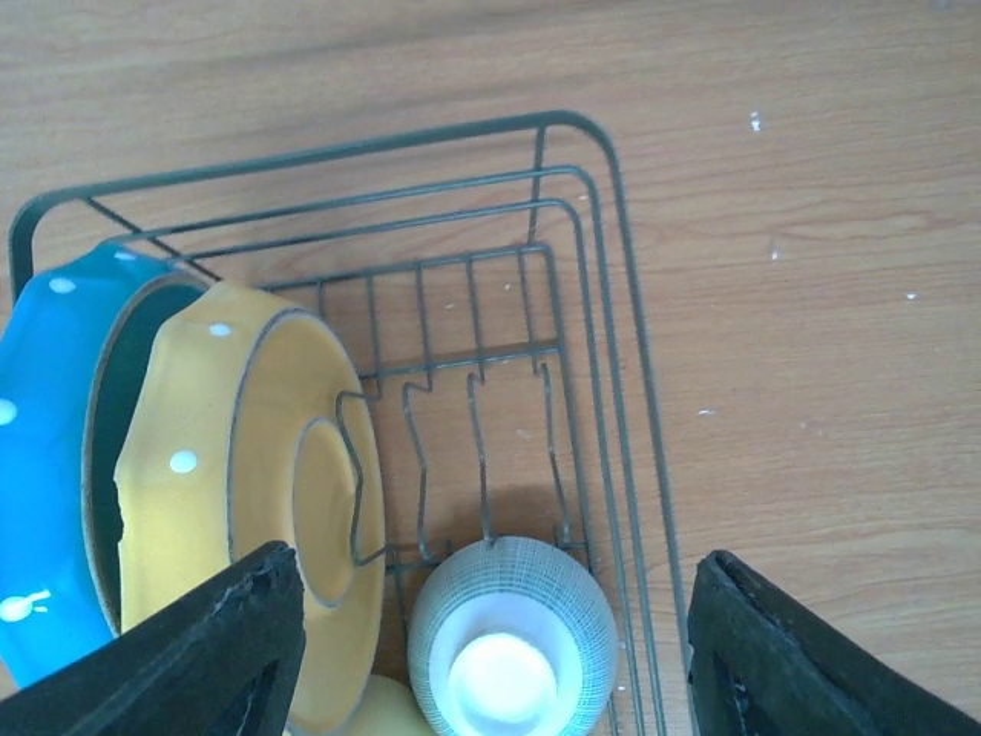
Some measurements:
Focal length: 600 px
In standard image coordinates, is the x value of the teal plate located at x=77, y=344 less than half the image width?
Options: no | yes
yes
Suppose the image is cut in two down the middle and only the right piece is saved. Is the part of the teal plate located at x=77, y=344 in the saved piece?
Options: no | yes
no
